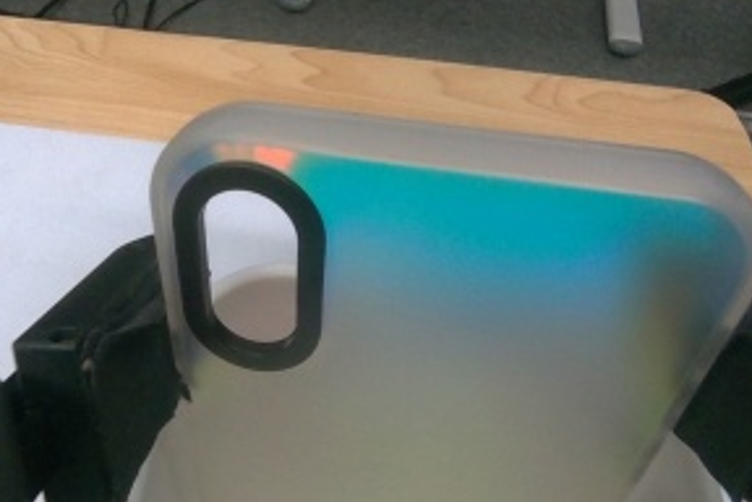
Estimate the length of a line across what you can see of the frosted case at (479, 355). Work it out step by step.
Actual size ~ 6.7 cm
Edges: (170, 323), (697, 379)
Size in pixels = sqrt((697 - 170)**2 + (379 - 323)**2) = 530 px
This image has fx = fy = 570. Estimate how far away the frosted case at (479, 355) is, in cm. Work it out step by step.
Depth = focal length * actual size / size in pixels = 570 * 6.7 / 530 = 7.2 cm
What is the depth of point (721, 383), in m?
0.073
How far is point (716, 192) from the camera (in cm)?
5.9
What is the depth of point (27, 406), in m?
0.066
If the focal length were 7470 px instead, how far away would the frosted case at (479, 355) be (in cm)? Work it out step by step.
Depth = focal length * actual size / size in pixels = 7470 * 6.7 / 530 = 94.4 cm
